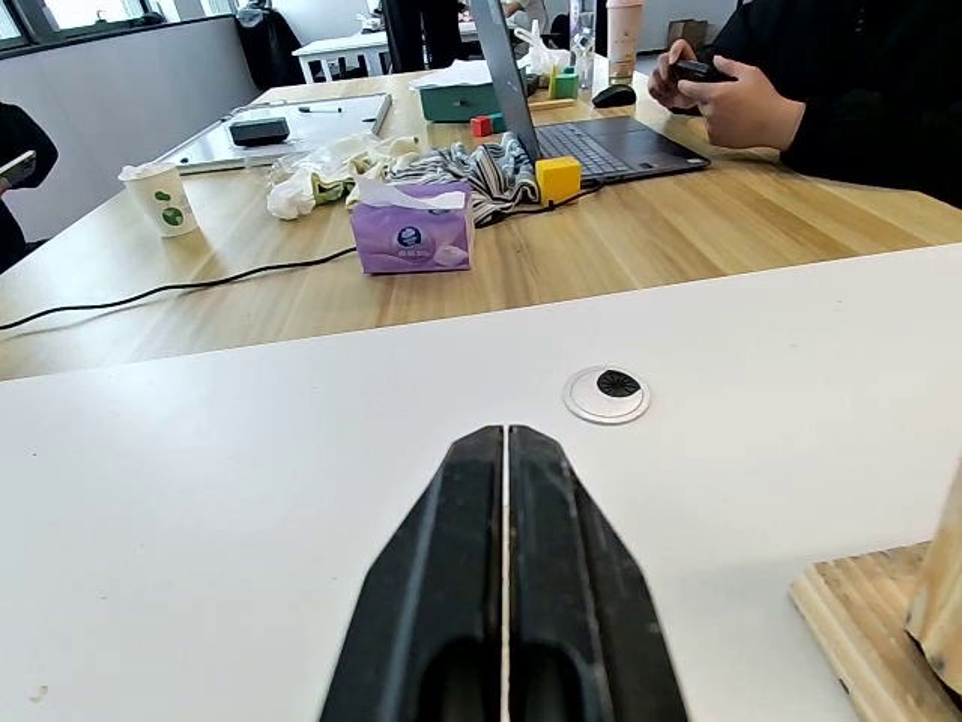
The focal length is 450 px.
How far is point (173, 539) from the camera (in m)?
0.26
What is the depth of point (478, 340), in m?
0.37
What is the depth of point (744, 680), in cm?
18.5
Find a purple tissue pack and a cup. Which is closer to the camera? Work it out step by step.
Purple tissue pack: at (412, 229), depth ≈ 44.8 cm
Cup: at (155, 184), depth ≈ 56.2 cm
Comparison: 44.8 < 56.2
Answer: purple tissue pack
